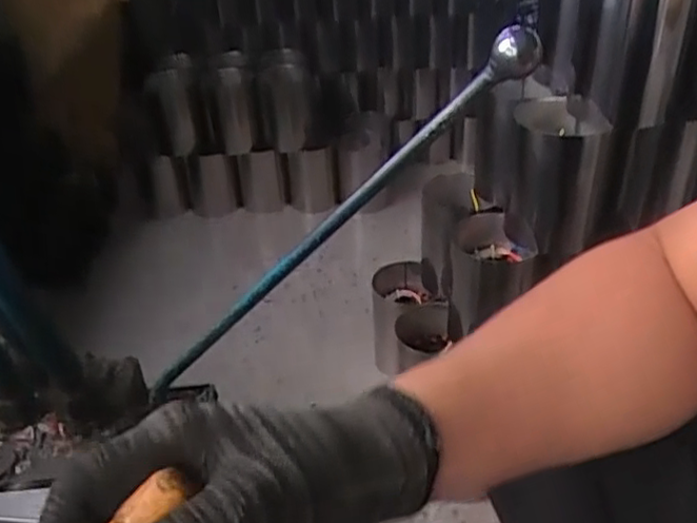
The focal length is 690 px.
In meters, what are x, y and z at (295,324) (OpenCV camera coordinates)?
(-0.100, 0.118, 1.295)

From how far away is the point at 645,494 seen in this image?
0.481 m

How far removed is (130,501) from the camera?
0.256 metres

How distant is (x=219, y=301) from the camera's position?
56.49 inches

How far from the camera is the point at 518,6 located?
74.70 inches

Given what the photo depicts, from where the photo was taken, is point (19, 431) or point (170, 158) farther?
point (170, 158)

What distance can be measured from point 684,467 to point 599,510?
0.069 metres

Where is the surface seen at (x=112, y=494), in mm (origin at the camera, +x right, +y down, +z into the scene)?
(-91, 89, 263)

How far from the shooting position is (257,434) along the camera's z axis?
274mm

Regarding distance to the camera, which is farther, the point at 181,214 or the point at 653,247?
the point at 181,214

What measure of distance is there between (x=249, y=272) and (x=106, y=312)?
12.01 inches

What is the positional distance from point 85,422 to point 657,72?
0.701 metres

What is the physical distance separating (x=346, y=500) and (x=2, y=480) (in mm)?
399

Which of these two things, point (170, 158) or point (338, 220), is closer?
point (338, 220)

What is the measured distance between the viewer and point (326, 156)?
1603mm

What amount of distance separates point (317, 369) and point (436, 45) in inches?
33.37

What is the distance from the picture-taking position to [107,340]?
1403mm

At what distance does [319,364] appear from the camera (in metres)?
1.276

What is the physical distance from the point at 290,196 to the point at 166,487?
1562 mm

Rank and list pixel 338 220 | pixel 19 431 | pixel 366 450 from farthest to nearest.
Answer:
1. pixel 19 431
2. pixel 338 220
3. pixel 366 450

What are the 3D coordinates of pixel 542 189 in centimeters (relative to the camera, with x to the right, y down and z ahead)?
(24.2, -9.0, 85.4)

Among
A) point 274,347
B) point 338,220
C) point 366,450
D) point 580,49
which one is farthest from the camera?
point 274,347

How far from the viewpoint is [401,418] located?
31.1cm
